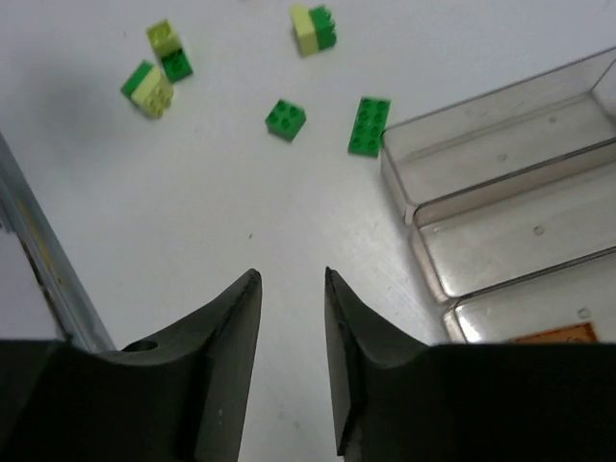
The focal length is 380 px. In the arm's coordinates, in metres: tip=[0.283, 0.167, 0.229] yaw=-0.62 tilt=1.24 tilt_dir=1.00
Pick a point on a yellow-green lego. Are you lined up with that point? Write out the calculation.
Yellow-green lego: at (152, 95)
Going straight down, the gripper lands at: (337, 332)
Error right in the image ≈ -0.203 m
Error up in the image ≈ 0.262 m
Image right, in the arm's axes = (cos(yaw), sin(yaw)) = (cos(-0.62), sin(-0.62)) = (0.814, -0.581)
Image up, in the arm's axes = (-sin(yaw), cos(yaw)) = (0.581, 0.814)
Move = error right * image right + error up * image up = -0.203 * (0.814, -0.581) + 0.262 * (0.581, 0.814) = (-0.013, 0.331) m
New position = tip + move = (0.283, 0.167) + (-0.013, 0.331) = (0.270, 0.498) m
Length of the move = sqrt((-0.013)^2 + 0.331^2) = 0.331 m
Lined up (within 0.02 m)? 0.331 >= 0.02, so no
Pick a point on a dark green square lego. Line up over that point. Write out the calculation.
Dark green square lego: at (285, 119)
Going straight down, the gripper lands at: (337, 332)
Error right in the image ≈ -0.047 m
Error up in the image ≈ 0.216 m
Image right, in the arm's axes = (cos(yaw), sin(yaw)) = (cos(-0.62), sin(-0.62)) = (0.814, -0.581)
Image up, in the arm's axes = (-sin(yaw), cos(yaw)) = (0.581, 0.814)
Move = error right * image right + error up * image up = -0.047 * (0.814, -0.581) + 0.216 * (0.581, 0.814) = (0.087, 0.203) m
New position = tip + move = (0.283, 0.167) + (0.087, 0.203) = (0.370, 0.370) m
Length of the move = sqrt(0.087^2 + 0.203^2) = 0.221 m
Lined up before the move (within 0.02 m)? 0.221 >= 0.02, so no
